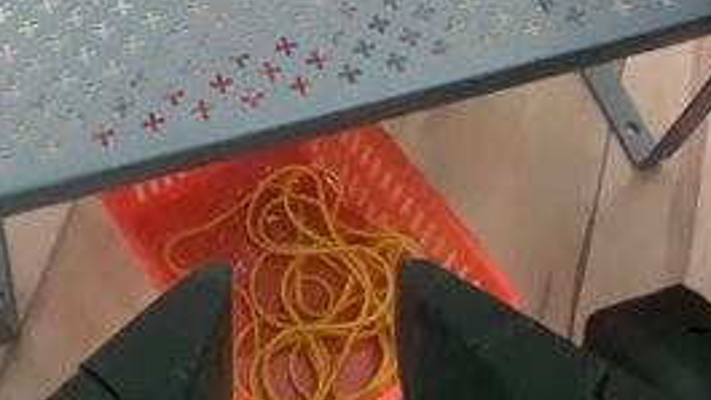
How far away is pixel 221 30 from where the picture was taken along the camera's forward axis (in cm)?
27.5

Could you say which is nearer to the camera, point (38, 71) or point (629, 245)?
point (38, 71)

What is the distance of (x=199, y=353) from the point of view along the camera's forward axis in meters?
0.078

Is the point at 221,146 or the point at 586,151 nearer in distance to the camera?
the point at 221,146

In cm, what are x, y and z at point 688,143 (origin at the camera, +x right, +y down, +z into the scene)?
(15.3, -2.7, 43.0)

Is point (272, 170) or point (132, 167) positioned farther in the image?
point (272, 170)

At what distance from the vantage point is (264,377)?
353mm

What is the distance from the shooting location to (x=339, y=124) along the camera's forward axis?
0.894ft

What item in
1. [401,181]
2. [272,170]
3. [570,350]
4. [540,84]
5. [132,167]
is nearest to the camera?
[570,350]

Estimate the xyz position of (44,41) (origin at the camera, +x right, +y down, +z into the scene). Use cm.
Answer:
(-10.0, -5.1, 26.7)

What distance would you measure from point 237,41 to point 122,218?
0.109 metres

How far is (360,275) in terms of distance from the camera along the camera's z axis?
1.223 ft

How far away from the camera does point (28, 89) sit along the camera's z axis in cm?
25.8

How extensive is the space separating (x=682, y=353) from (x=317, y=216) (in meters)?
0.165

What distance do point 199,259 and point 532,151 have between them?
0.163 meters

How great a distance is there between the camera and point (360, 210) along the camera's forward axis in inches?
15.24

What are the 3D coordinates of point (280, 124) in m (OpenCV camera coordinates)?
(-0.024, -0.023, 0.263)

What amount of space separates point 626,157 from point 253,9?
0.219m

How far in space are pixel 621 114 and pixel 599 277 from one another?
3.27 inches

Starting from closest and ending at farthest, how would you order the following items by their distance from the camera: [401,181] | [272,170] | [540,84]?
[401,181], [272,170], [540,84]

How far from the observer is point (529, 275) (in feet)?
1.299

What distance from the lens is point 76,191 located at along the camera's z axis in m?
0.254

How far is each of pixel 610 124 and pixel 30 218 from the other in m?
0.275
